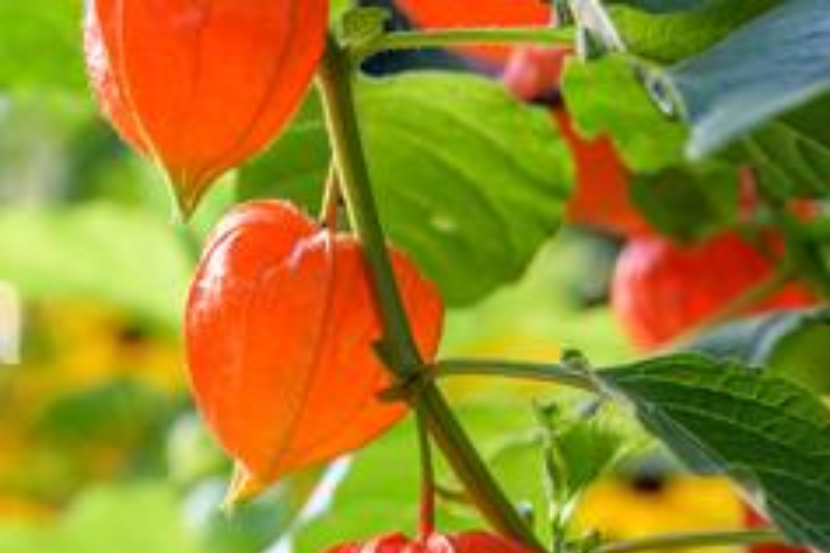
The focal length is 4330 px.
Say the depth of the green stem at (365, 208).
a) 0.282 metres
b) 0.443 metres
c) 0.695 metres
d) 0.180 metres
-> c
Depth estimate for the surface at (733, 253), please.
a) 0.937 metres
b) 0.597 metres
-> a
How far is the surface at (751, 260) from where the picture was taken?
a) 0.946 metres
b) 0.613 metres
-> a
Tell me the distance between the camera and the surface at (436, 166).
a) 0.817 metres
b) 2.618 metres
c) 1.463 metres
d) 0.457 metres
-> a
How far away does the surface at (215, 96) sit from the point where this was shot?
a) 0.668 metres
b) 1.123 metres
-> a
Estimate how far the surface at (733, 253) lies from the green stem at (365, 208) in the physical scene.
a) 0.522 metres
b) 0.253 metres
-> b
